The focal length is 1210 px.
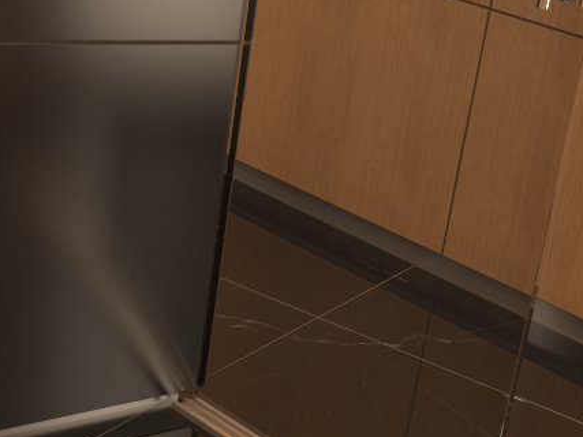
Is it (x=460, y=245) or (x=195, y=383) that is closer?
(x=460, y=245)

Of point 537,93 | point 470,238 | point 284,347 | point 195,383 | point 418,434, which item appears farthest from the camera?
point 195,383

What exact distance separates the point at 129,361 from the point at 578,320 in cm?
150

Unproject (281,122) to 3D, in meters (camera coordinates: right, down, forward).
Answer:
(-0.02, -0.21, 2.68)

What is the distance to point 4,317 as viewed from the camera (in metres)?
2.67

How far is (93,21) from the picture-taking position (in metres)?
2.52

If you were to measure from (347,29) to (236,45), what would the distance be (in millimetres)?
334

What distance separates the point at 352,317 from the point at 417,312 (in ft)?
0.60

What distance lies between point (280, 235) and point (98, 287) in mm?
419

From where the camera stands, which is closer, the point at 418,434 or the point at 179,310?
the point at 418,434

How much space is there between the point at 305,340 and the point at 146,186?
492 millimetres

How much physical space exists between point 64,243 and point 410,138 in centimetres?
79

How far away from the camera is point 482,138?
2.30 m

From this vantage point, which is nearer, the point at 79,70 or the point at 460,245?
the point at 460,245

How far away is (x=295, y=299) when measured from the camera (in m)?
2.74

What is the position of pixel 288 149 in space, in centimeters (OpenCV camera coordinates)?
(0, -15, 268)

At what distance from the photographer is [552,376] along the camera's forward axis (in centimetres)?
348

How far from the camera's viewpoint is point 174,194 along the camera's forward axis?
2.79 meters

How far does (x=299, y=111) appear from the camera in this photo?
264cm

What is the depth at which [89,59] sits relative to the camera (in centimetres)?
255

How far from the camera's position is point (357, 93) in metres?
2.51

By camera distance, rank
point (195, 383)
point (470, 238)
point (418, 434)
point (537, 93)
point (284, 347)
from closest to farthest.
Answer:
1. point (537, 93)
2. point (470, 238)
3. point (418, 434)
4. point (284, 347)
5. point (195, 383)

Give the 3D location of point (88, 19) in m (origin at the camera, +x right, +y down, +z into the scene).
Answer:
(-0.41, -0.40, 2.51)
